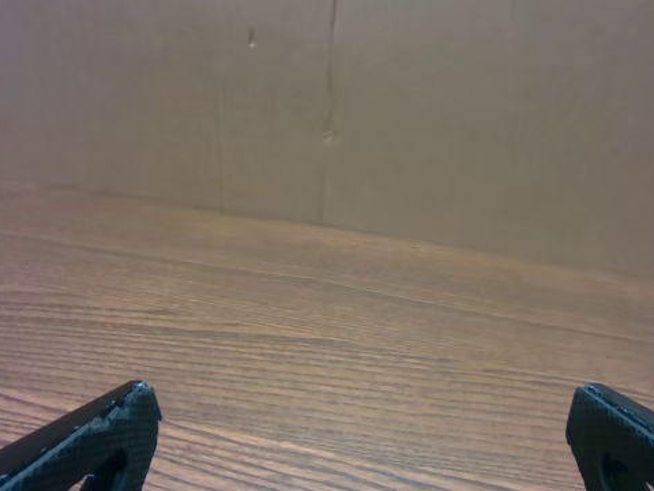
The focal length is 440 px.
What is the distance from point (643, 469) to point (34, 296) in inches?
19.54

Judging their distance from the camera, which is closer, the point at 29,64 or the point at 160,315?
the point at 160,315

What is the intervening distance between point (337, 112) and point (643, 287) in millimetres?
463

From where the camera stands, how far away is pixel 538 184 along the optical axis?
1.803 ft

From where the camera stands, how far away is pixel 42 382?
1.128 feet

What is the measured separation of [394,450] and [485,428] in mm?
76

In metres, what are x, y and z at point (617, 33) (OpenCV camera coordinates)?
(0.323, -0.236, 0.461)

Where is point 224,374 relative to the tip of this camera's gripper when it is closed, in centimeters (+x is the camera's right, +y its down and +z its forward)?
(-8.9, 6.9, 26.9)

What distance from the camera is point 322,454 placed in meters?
0.30

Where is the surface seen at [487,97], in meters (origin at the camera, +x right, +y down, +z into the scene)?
(0.194, -0.179, 0.518)

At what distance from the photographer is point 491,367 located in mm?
389

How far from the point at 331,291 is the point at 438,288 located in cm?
12.5

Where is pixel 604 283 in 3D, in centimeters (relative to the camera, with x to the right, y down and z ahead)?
(36.6, 4.9, 55.2)

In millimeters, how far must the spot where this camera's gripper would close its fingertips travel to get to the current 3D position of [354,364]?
296

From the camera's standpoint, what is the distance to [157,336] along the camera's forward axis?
0.40 meters

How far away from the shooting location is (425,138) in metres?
0.55

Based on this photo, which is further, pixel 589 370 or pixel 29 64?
pixel 29 64

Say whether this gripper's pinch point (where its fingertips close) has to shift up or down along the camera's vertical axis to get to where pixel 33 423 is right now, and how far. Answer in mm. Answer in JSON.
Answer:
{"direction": "down", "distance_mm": 85}

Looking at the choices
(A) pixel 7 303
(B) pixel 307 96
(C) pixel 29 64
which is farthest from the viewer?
(C) pixel 29 64

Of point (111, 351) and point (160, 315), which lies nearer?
point (111, 351)

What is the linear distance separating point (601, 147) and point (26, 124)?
0.78 meters

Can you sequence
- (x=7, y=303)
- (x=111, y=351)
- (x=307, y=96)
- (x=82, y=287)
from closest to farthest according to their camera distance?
(x=111, y=351), (x=7, y=303), (x=82, y=287), (x=307, y=96)

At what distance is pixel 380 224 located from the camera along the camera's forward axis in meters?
0.62

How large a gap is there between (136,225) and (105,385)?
11.61 inches

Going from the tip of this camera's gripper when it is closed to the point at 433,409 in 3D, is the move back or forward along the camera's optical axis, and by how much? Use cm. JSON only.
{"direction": "forward", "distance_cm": 24.6}

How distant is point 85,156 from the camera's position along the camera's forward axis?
2.190 feet

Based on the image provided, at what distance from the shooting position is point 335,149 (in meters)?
0.58
